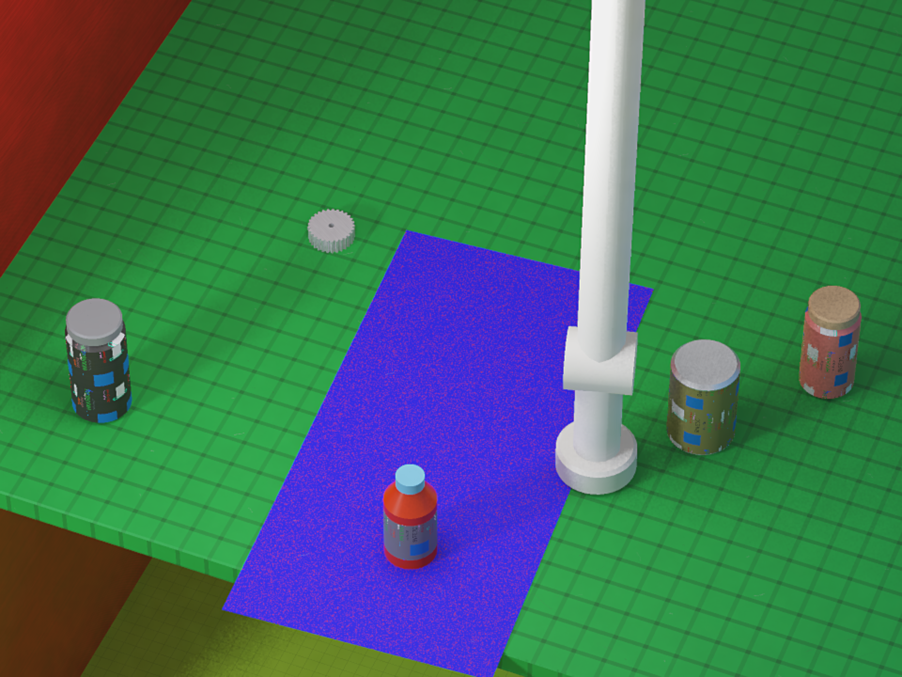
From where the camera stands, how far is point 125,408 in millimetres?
4055

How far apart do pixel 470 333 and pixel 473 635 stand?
0.428 m

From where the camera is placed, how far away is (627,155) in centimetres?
368.5

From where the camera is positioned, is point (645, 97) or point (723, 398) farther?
point (645, 97)

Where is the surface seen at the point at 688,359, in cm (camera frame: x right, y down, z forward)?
(25.2, 2.2, 397.3)

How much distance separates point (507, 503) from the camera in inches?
156.60

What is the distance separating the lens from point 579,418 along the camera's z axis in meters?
3.938

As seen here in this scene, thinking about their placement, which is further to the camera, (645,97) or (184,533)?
(645,97)

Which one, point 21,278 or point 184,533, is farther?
point 21,278

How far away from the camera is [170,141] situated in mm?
4362

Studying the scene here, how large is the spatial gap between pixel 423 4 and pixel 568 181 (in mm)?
350

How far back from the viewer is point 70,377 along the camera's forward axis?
4.025 metres

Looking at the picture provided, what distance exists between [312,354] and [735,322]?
1.546 ft

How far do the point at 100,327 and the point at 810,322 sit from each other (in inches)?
29.85

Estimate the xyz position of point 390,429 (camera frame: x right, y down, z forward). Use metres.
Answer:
(-0.066, 0.098, 4.051)

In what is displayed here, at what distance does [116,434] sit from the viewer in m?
4.046

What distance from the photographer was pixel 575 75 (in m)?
4.441

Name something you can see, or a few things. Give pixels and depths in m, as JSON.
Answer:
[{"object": "gear", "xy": [331, 230], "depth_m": 4.236}]
